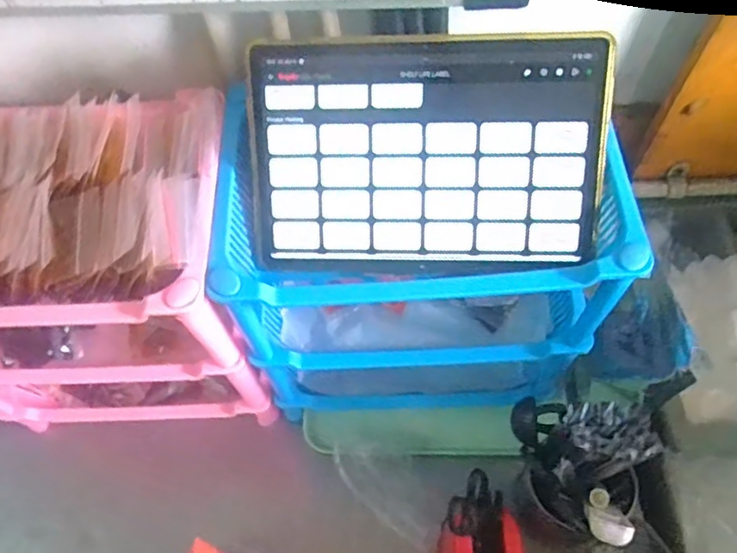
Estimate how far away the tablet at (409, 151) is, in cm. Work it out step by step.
Endpoints: (251, 155), (606, 151)
True span ≈ 26.0 cm
Span in the image = sqrt((606 - 251)^2 + (155 - 151)^2) = 355 px
Focal length ≈ 600 px
Depth = focal length * true span / span in the image = 600 * 26.0 / 355 = 43.9 cm
